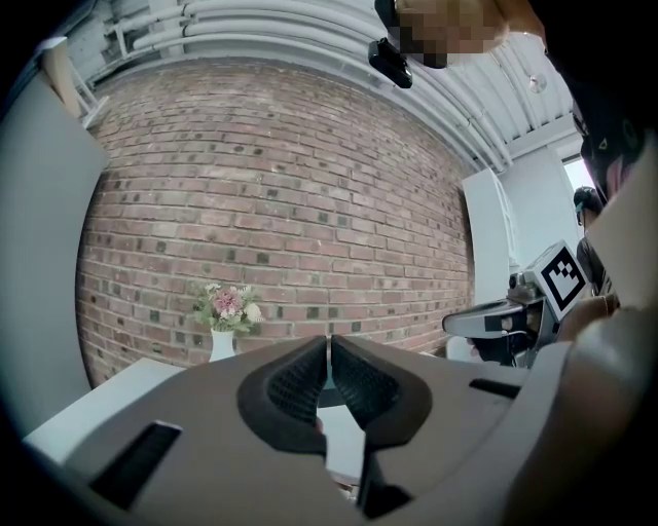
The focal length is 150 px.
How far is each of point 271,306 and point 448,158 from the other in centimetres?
188.3

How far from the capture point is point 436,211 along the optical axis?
0.885 m

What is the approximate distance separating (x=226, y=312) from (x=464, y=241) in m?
1.500

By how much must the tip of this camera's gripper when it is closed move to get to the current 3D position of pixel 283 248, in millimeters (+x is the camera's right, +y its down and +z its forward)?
(-163, -101, 422)

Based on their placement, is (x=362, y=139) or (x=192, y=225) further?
(x=362, y=139)

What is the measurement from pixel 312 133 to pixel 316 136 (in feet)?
0.088

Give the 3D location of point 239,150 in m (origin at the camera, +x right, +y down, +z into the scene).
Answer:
(-0.356, -0.450, 0.500)

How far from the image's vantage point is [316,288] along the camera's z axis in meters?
0.560

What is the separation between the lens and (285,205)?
1.798 feet

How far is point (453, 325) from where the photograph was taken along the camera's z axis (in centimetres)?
16.5

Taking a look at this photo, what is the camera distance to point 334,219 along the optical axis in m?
0.612

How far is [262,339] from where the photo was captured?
478mm

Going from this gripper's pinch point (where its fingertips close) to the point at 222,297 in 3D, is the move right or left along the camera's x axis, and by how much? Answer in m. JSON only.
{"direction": "left", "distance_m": 0.245}

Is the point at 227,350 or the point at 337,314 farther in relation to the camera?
the point at 337,314

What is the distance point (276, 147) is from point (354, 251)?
0.553 metres

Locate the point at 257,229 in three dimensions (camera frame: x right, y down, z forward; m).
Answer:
(-0.242, -0.112, 0.508)

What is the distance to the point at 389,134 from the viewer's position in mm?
823

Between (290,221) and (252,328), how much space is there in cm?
39.7

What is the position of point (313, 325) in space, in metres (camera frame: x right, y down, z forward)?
(-0.053, 0.232, 0.543)

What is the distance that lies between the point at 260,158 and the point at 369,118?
31.19 inches

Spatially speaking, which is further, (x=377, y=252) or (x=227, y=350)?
(x=377, y=252)

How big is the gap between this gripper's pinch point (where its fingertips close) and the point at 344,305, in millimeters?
501

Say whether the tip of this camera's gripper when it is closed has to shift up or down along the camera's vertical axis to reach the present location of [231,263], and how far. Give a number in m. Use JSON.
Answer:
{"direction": "up", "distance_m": 0.047}

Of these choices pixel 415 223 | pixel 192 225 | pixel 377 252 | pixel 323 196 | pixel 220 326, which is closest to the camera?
pixel 220 326

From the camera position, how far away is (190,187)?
16.95 inches

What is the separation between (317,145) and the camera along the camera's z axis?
0.624 m

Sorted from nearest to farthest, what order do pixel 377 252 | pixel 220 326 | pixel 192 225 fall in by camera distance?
pixel 220 326, pixel 192 225, pixel 377 252
